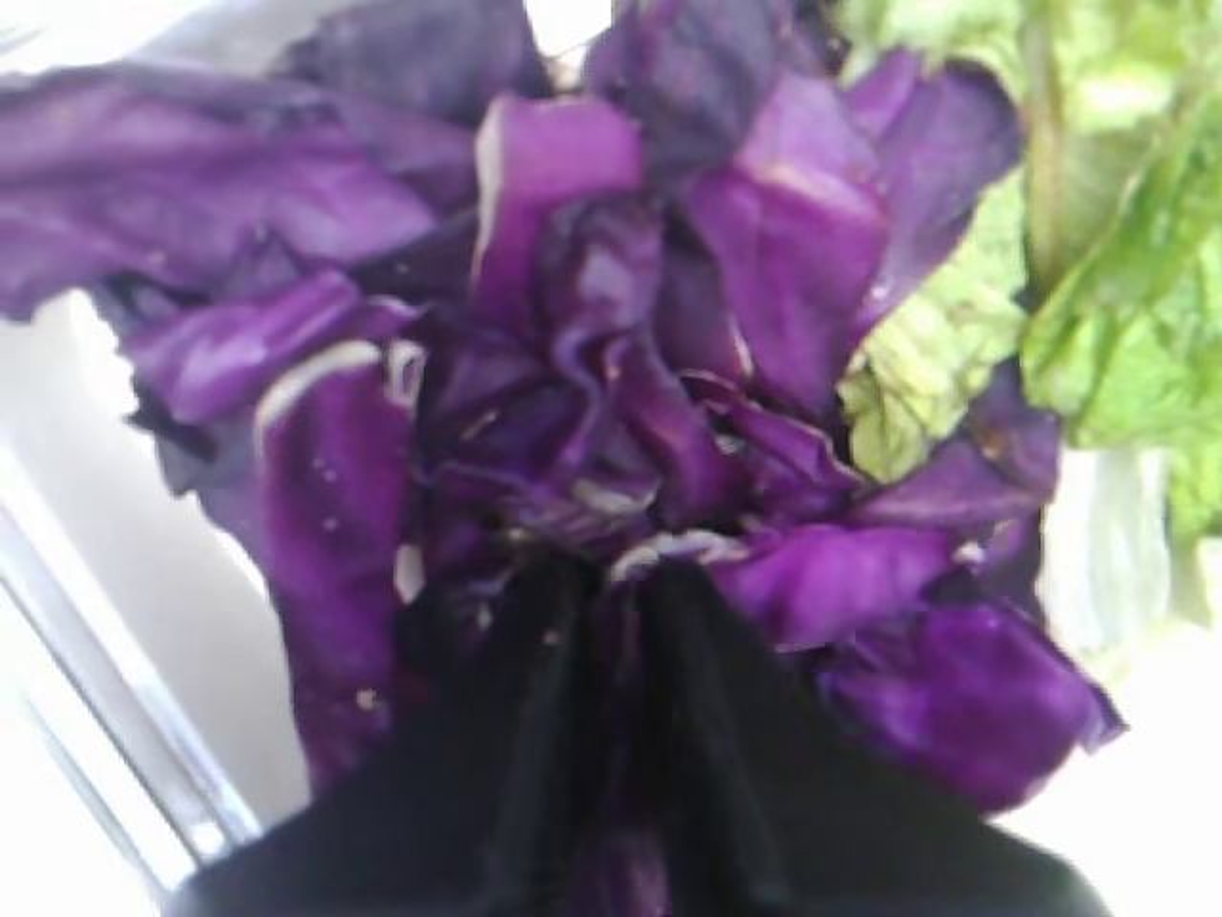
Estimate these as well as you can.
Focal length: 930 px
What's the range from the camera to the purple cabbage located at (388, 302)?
9 cm
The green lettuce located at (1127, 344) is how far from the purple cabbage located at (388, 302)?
8 cm
